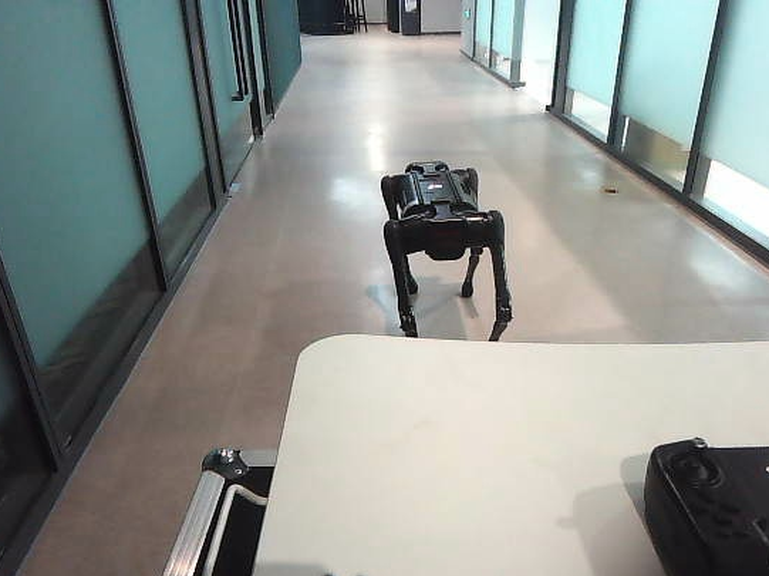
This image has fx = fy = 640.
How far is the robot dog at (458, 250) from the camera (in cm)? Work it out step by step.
Physical size ≈ 31.0 cm
Opposite edges: (390, 257), (503, 246)
Size in pixels = √((503 − 390)² + (257 − 246)²) = 114 px
Distance from the camera = focal length × physical size / size in pixels = 640 × 31.0 / 114 = 174.0 cm
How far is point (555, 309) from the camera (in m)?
2.313
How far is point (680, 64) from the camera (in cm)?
336.9
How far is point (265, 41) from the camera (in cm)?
488.7
